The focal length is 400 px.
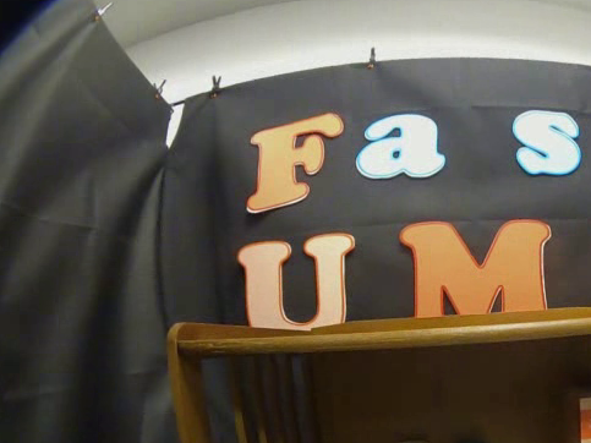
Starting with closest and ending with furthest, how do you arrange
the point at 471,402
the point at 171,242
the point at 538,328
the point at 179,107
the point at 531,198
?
the point at 538,328, the point at 471,402, the point at 531,198, the point at 171,242, the point at 179,107

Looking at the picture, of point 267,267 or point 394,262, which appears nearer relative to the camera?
point 394,262

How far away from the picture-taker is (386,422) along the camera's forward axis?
1.808 feet

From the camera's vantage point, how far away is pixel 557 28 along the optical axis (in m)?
1.235

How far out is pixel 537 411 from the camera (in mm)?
467

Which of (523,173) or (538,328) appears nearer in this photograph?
(538,328)

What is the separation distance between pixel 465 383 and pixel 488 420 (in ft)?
0.264

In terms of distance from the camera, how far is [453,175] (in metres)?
0.952

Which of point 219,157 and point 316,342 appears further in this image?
point 219,157

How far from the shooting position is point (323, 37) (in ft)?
4.823

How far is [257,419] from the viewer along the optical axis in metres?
0.429

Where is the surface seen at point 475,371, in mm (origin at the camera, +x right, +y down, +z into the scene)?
(270, 265, 530)

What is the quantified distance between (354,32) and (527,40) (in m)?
0.654

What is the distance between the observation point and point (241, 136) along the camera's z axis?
1240 mm

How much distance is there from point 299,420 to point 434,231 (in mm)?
569

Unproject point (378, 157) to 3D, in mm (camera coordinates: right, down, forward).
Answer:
(206, -195, 1044)

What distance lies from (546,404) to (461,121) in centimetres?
86.8

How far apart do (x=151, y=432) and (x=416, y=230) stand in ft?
2.889

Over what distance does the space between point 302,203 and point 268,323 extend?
348 mm

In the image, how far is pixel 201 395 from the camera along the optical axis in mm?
333

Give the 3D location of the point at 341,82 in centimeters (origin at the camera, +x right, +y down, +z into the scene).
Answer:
(9.8, -51.4, 123.7)

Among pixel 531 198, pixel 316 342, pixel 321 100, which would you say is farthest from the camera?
pixel 321 100

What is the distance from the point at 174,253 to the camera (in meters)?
1.090
